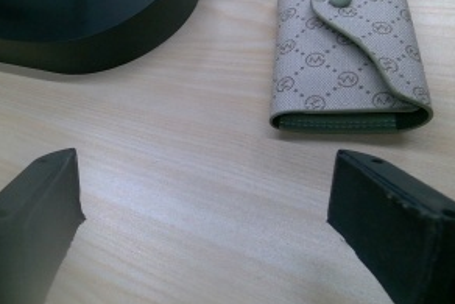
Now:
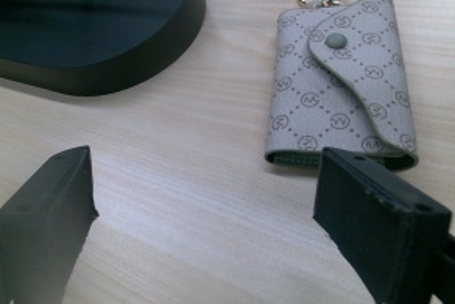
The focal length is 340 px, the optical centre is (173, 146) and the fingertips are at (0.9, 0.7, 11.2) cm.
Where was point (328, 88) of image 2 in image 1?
[334, 47]
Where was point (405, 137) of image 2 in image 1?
[419, 91]
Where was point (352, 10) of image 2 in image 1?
out of view
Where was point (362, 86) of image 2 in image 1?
[370, 41]
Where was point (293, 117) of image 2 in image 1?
[299, 78]
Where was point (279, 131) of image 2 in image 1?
[284, 93]
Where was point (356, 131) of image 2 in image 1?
[365, 88]
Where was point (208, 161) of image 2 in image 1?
[209, 131]
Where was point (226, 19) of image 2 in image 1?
out of view
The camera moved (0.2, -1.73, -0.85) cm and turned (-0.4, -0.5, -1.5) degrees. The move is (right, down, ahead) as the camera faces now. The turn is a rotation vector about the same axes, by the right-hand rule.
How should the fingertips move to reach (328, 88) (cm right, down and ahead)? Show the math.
Same point in image 1: (334, 47)
Lens distortion: small
Corrected for the turn = (334, 47) rotated by (0.4, 0.5, 1.5) degrees = (341, 48)
Shift in y = 48 - 88 = -40 px
Pixels from centre = 48 - 146 = -98 px
Depth = (focal length * move down - pixels from centre * move ahead) / shift = (340 * (-1.73) - (-98) * (-0.85)) / (-40) = (-588.2 - 83.3) / (-40) = -671.5 / (-40) = 16.8 cm
Right of the camera = (x - centre x) * depth / focal length = (328 - 173) * 16.8 / 340 = 7.7 cm
Down from the camera = (y - centre y) * depth / focal length = (88 - 146) * 16.8 / 340 = -2.9 cm
From the fingertips = (right, down, depth) - fingertips = (7.7, -2.9, 16.8) - (0.9, 0.7, 11.2) = (6.8, -3.6, 5.6) cm
If I closed now, would that point be between the fingertips? no
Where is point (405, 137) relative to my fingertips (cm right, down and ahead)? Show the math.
Same point in image 1: (419, 91)
Lens distortion: small
Corrected for the turn = (419, 91) rotated by (0.4, 0.5, 1.5) degrees = (425, 95)
Shift in y = 95 - 137 = -42 px
Pixels from centre = 95 - 146 = -51 px
Depth = (focal length * move down - pixels from centre * move ahead) / shift = (340 * (-1.73) - (-51) * (-0.85)) / (-42) = (-588.2 - 43.35) / (-42) = -631.55 / (-42) = 15.0 cm
Right of the camera = (x - centre x) * depth / focal length = (405 - 173) * 15.0 / 340 = 10.2 cm
Down from the camera = (y - centre y) * depth / focal length = (137 - 146) * 15.0 / 340 = -0.4 cm
From the fingertips = (right, down, depth) - fingertips = (10.2, -0.4, 15.0) - (0.9, 0.7, 11.2) = (9.3, -1.1, 3.8) cm
If I closed now, would that point be between the fingertips? no
